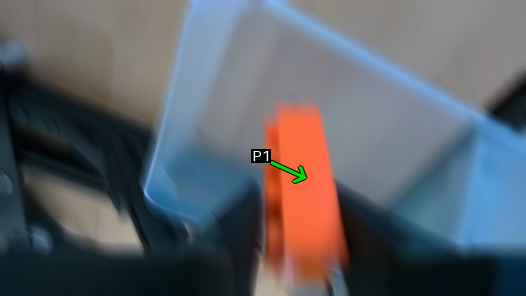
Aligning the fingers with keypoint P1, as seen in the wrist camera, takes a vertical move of 1.7 centimetres up.
